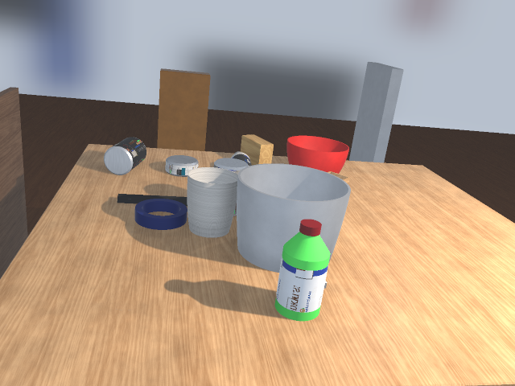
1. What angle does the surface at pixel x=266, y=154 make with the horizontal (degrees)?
90
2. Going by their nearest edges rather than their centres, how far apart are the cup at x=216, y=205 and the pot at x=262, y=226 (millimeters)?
10
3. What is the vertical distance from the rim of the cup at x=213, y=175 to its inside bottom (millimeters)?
109
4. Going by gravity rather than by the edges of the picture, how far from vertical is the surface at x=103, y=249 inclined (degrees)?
90
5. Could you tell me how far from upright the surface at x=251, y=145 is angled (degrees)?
1
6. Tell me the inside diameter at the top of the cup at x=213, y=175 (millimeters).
96
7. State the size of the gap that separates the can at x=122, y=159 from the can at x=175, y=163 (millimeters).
57
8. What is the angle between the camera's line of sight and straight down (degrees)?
70
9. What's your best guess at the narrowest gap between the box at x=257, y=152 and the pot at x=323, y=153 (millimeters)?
44
